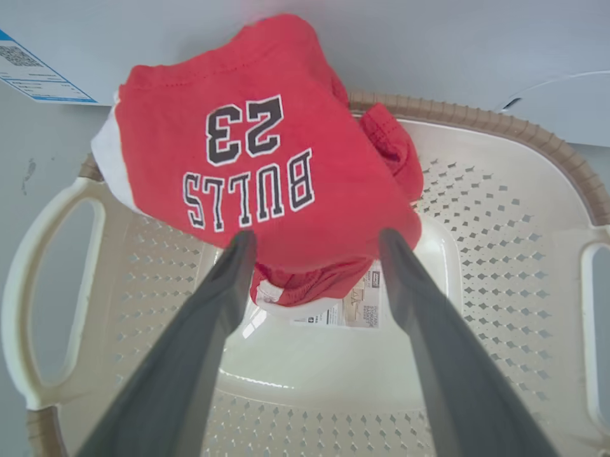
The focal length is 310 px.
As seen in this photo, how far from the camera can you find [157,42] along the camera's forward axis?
21.8 centimetres

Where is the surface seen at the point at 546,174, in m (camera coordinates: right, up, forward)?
(0.148, 0.033, 0.180)

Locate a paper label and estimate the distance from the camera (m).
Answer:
(357,305), 0.305 m

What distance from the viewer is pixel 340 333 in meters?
0.302

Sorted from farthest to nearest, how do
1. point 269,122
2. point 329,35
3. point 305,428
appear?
point 305,428 > point 329,35 > point 269,122

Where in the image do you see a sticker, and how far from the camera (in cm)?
[7, 60], 25.8 cm

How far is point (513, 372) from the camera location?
0.214m

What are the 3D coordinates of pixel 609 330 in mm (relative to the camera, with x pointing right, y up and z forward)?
(307, -104, 290)

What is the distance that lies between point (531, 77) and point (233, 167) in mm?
214

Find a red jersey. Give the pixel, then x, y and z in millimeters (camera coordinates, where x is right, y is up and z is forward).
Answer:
(250, 172), at (-24, 25, 137)

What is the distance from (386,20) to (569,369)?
235 millimetres

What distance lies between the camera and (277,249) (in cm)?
13.5

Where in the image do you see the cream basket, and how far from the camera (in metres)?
(490, 124), 0.173 metres

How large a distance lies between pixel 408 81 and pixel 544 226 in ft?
0.459

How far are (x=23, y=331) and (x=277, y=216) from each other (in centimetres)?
12.8

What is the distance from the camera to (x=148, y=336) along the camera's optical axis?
226 mm

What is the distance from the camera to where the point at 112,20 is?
202 mm

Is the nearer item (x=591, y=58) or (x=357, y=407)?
(x=591, y=58)

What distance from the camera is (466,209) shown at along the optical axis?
259mm

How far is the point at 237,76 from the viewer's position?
0.153m

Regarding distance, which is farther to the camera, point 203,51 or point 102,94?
point 102,94
